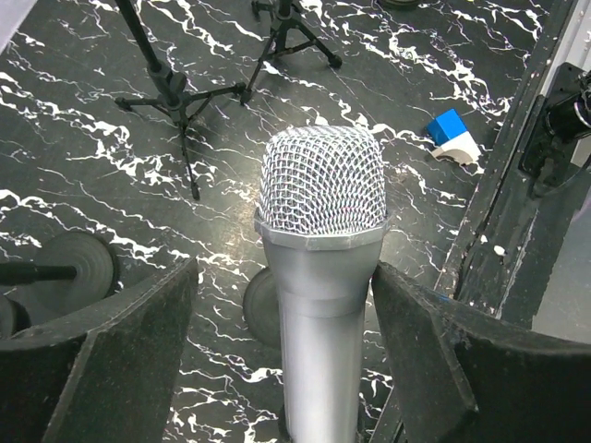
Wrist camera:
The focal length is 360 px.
Query: Estimate depth: the spot at pixel column 69, row 72. I need it in centimetres. Digits only.
Result: 51.1
Query: Estimate depth: the spot at pixel column 178, row 233. I need it in centimetres. Digits only.
Result: 49.7
Query: Estimate depth: the spot at pixel column 208, row 127. I need it in centimetres. Digits only.
Result: 51.8
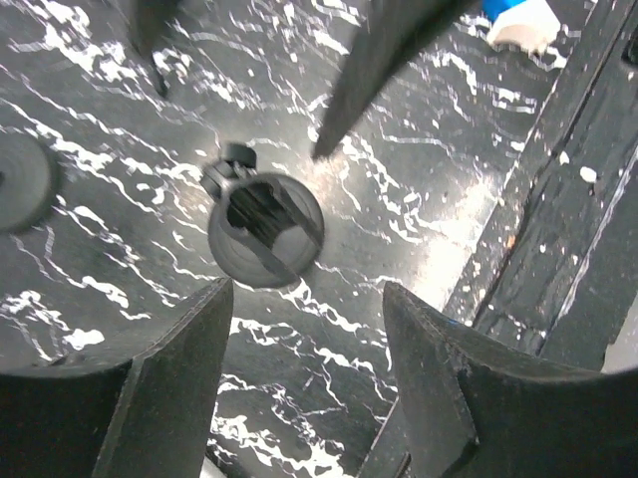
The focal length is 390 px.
Query: Estimate depth: the spot at pixel column 274, row 45. I need it in centimetres. Digits only.
Result: 42.1
Query: Estimate depth: the spot at pixel column 370, row 289. I need it in centimetres. Digits only.
Result: 38.2
Query: Estimate depth: the spot at pixel column 304, row 196. I need it in centimetres. Digits only.
Result: 39.0
